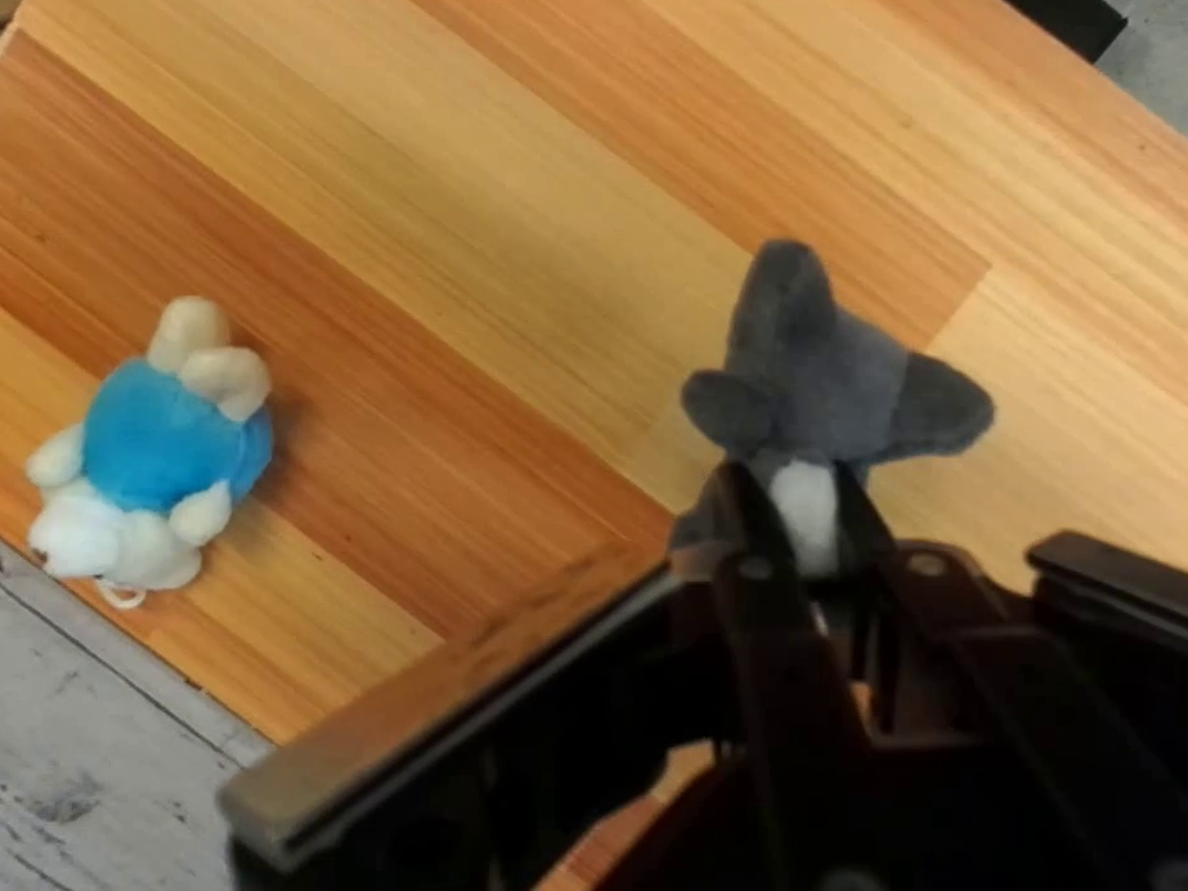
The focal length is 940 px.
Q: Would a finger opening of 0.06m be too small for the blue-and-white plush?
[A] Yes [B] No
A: B
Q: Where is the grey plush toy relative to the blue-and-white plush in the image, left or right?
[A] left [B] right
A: B
